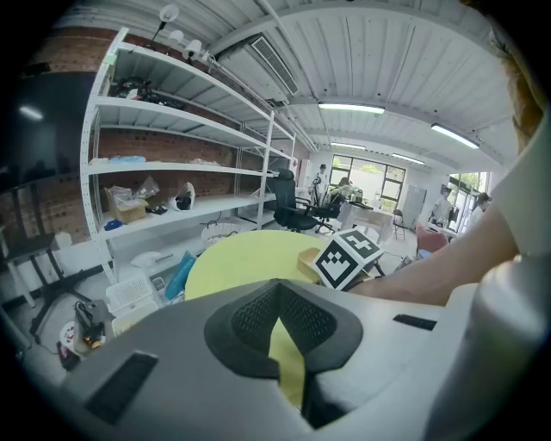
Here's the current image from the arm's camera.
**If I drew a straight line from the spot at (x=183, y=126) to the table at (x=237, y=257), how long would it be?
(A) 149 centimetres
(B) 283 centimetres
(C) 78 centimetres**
A

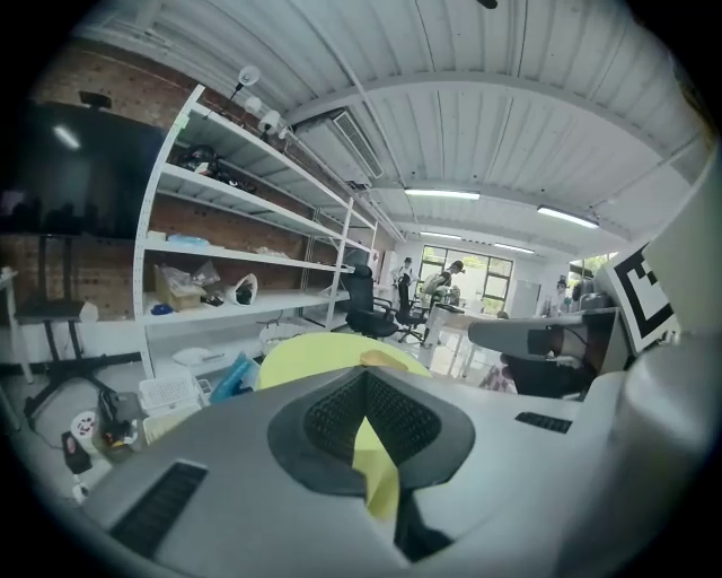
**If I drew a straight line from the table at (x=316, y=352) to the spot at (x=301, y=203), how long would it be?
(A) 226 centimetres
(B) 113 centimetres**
A

